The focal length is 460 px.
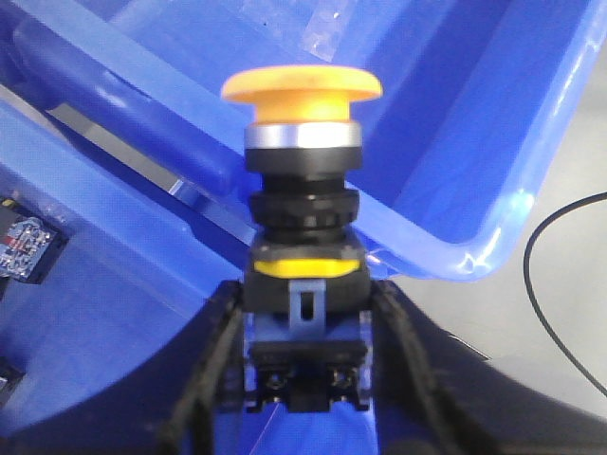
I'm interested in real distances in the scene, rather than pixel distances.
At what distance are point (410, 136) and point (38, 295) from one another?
0.975 feet

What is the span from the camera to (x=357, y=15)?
416mm

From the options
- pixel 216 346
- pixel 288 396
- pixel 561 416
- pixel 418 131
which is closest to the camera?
pixel 561 416

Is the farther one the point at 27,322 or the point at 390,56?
the point at 390,56

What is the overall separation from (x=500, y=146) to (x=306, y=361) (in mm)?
172

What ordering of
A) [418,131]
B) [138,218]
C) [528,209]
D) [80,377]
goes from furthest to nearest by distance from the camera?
[418,131] > [80,377] > [528,209] > [138,218]

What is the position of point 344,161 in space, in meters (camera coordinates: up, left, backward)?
(0.010, -0.009, -0.107)

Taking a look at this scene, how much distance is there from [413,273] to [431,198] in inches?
3.98

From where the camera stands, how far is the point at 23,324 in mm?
291

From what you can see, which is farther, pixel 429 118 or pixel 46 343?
pixel 429 118

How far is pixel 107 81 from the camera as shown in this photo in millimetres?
194

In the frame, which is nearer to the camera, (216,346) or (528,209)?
(216,346)

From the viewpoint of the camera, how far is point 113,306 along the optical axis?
0.30 m

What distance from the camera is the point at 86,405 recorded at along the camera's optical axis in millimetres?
66

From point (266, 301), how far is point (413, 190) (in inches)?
10.04

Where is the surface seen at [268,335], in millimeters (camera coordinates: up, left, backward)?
(-30, 8, -109)

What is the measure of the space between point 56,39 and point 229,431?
0.17 m

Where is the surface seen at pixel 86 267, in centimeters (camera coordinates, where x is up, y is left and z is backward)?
(-4.0, 14.2, -30.6)

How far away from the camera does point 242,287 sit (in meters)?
0.12

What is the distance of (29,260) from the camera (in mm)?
276

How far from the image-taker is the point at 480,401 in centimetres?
6.5

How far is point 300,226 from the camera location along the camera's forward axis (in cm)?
10.6
